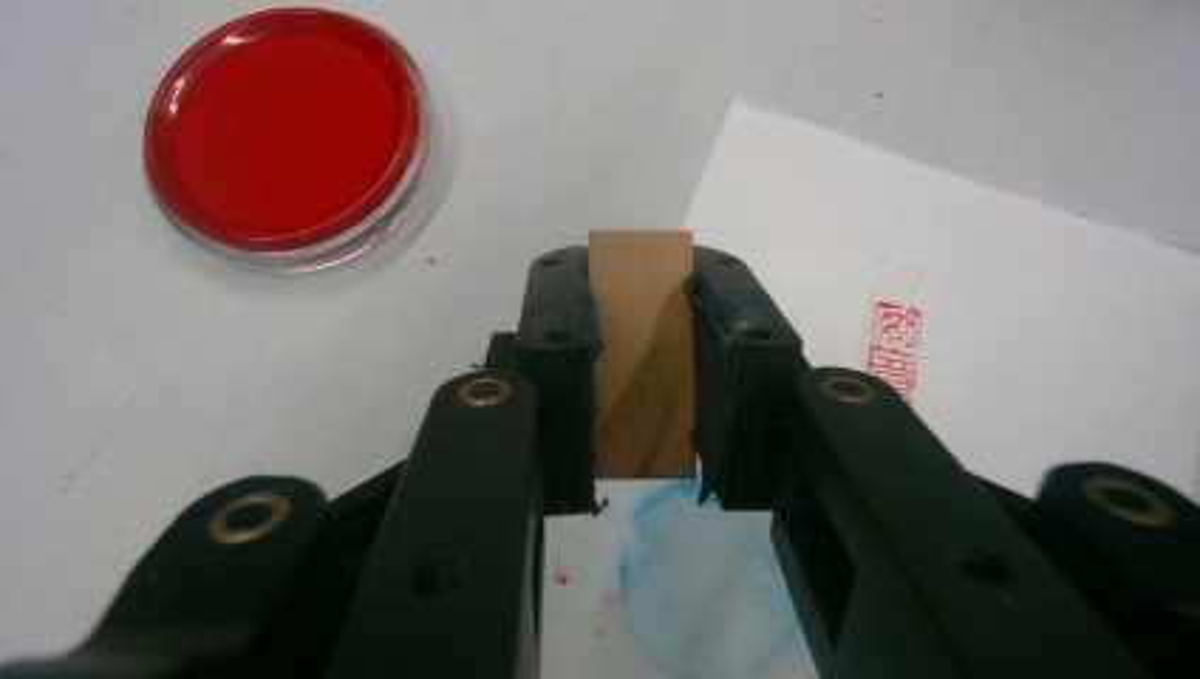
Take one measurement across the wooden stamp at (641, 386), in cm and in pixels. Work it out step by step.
Physical size ~ 3.9 cm
Opposite edges: (641, 233), (641, 471)
Apparent size = 471 - 233 = 238 px
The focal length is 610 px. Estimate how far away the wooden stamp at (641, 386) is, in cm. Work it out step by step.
Depth = focal length * physical size / apparent size = 610 * 3.9 / 238 = 10.0 cm
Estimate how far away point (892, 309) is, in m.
0.168
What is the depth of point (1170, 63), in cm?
18.6
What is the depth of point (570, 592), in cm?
15.1
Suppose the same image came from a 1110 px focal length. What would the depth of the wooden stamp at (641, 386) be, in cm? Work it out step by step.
Depth = focal length * physical size / apparent size = 1110 * 3.9 / 238 = 18.2 cm
